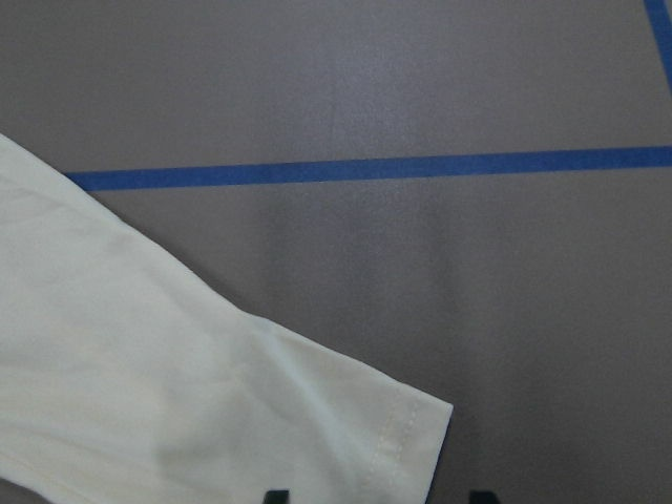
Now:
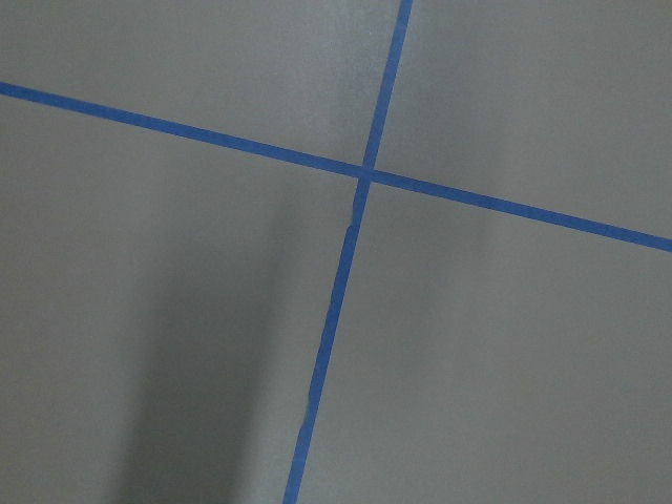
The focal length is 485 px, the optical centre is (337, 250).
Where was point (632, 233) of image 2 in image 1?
out of view
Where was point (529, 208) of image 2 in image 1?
out of view
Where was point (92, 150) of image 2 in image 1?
[199, 243]
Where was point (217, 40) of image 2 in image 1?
[359, 27]
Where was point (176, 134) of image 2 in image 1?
[339, 179]
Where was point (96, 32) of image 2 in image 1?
[165, 65]
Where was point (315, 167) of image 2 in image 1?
[604, 168]
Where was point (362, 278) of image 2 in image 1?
out of view
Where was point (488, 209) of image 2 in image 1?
out of view
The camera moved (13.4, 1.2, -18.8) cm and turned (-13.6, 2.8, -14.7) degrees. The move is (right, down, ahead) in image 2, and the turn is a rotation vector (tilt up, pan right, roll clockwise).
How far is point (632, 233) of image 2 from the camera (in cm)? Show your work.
Same point in image 1: out of view, so can't triangulate
Depth by eye ~ 39.7 cm
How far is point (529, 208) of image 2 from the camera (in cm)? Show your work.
Same point in image 1: out of view, so can't triangulate
Depth by eye ~ 39.5 cm
